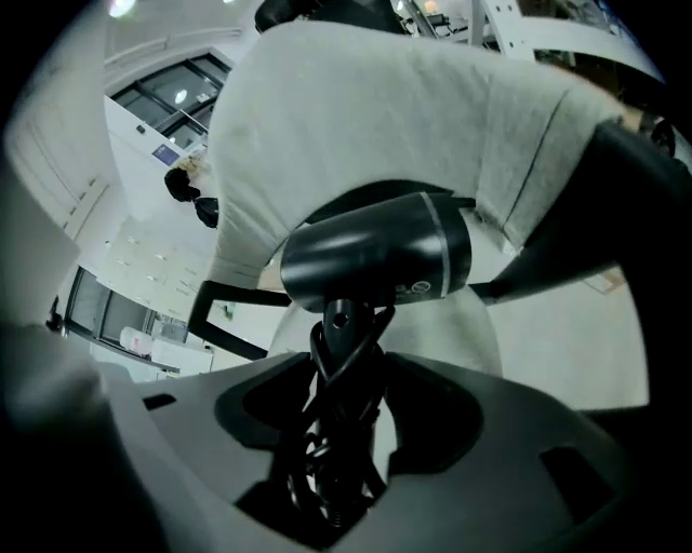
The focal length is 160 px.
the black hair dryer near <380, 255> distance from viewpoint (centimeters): 8.6
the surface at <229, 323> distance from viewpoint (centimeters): 174.7
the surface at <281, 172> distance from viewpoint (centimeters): 23.5
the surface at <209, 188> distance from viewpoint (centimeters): 201.7
